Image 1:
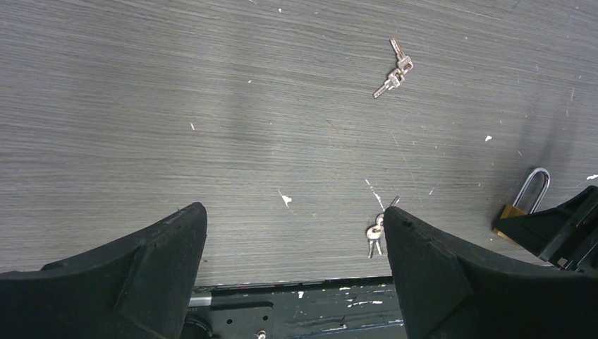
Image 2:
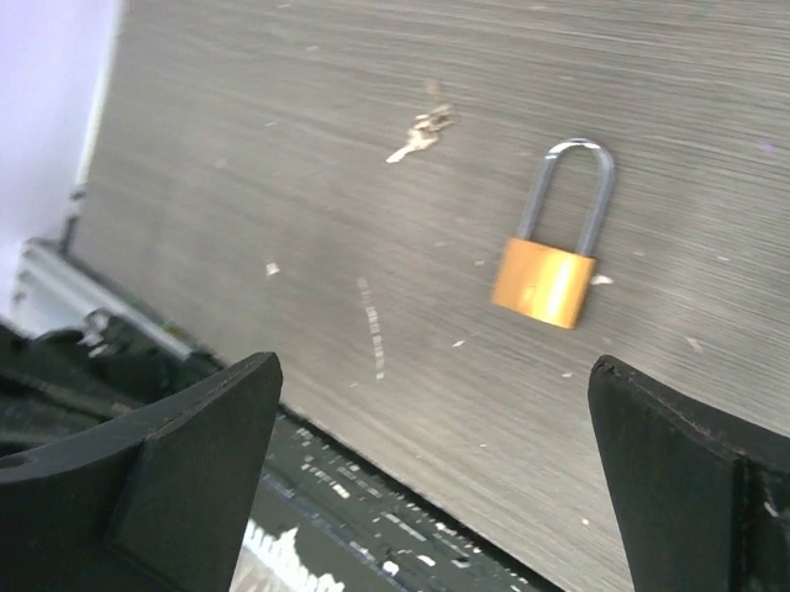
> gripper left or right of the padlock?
left
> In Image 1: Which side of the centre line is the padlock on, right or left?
right
